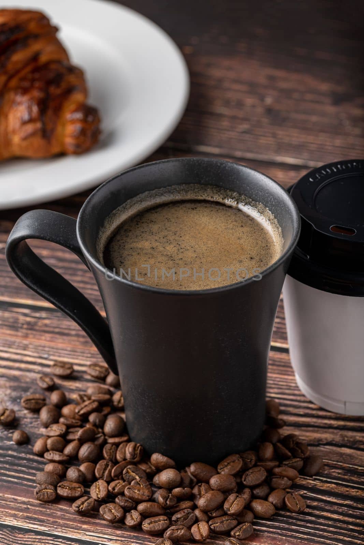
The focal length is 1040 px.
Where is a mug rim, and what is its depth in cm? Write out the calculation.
Pixel: (189, 293)
Endpoints: (77, 235), (300, 227)
Size in pixels = √((300 - 77)² + (235 - 227)²) = 223 px
Physical size ≈ 8.8 cm
Depth = focal length · physical size / size in pixels = 1040 · 8.8 / 223 = 41.0 cm
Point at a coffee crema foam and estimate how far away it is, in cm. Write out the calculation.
Pixel: (189, 237)
Endpoints: (97, 241), (282, 236)
Size in pixels = √((282 - 97)² + (241 - 236)²) = 185 px
Physical size ≈ 8.0 cm
Depth = focal length · physical size / size in pixels = 1040 · 8.0 / 185 = 45.0 cm
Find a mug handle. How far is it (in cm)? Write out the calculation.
Pixel: (53, 278)
Endpoints: (22, 216), (117, 373)
Size in pixels = √((117 - 22)² + (373 - 216)²) = 184 px
Physical size ≈ 7.9 cm
Depth = focal length · physical size / size in pixels = 1040 · 7.9 / 184 = 44.7 cm
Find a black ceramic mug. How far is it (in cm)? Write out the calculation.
Pixel: (172, 328)
Endpoints: (104, 184), (237, 450)
Size in pixels = √((237 - 104)² + (450 - 184)²) = 297 px
Physical size ≈ 12.5 cm
Depth = focal length · physical size / size in pixels = 1040 · 12.5 / 297 = 43.8 cm
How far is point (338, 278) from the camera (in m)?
0.443
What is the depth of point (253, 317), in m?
0.416
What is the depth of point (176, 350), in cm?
41.6
